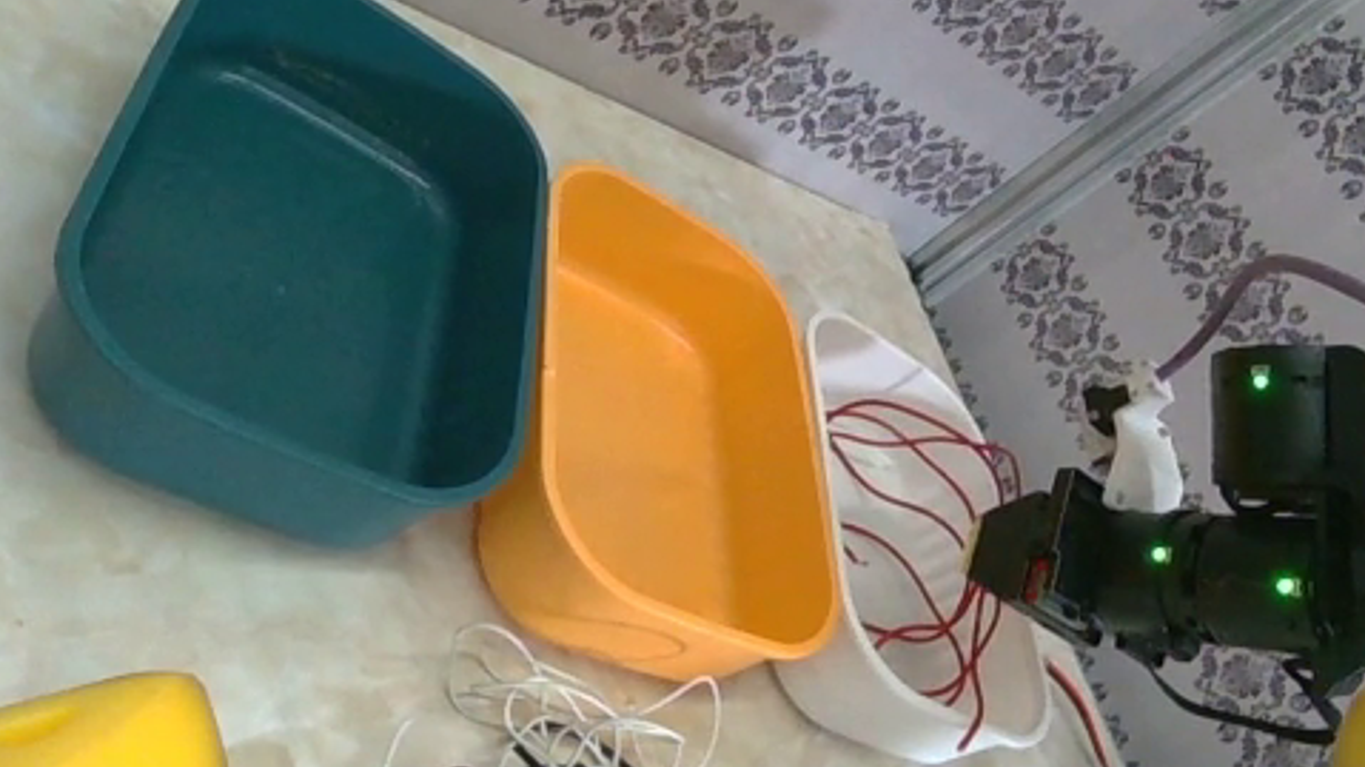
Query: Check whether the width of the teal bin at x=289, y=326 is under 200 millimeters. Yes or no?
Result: Yes
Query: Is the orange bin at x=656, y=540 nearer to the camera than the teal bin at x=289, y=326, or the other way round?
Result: The teal bin
